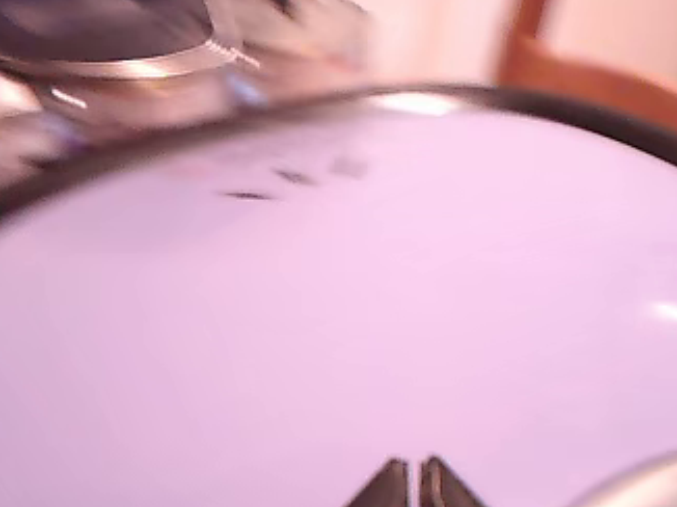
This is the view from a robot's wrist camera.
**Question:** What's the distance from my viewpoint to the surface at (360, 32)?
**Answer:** Depth: 62.6 centimeters.

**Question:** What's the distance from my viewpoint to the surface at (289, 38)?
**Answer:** Depth: 57.6 centimeters.

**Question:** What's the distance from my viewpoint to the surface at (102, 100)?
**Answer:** Depth: 50.8 centimeters.

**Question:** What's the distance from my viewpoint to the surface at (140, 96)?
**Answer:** Depth: 51.9 centimeters.

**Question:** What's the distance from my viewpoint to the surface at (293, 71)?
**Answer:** Depth: 57.9 centimeters.

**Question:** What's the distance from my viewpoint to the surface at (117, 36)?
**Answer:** Depth: 52.7 centimeters.

